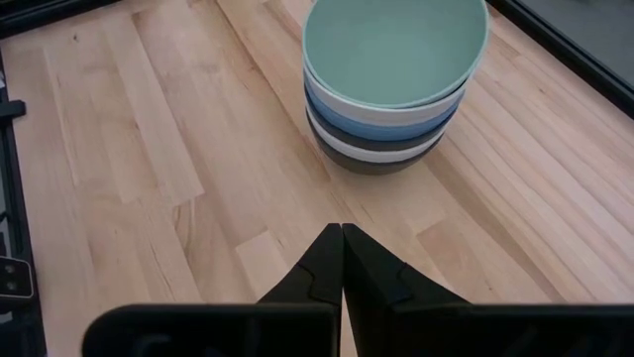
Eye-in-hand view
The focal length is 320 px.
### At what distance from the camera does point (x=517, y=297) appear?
32.4 centimetres

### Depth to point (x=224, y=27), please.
50.8 centimetres

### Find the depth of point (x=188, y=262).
34.5 centimetres

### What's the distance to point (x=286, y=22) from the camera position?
51.0 centimetres

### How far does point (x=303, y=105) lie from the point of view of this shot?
43.5 centimetres

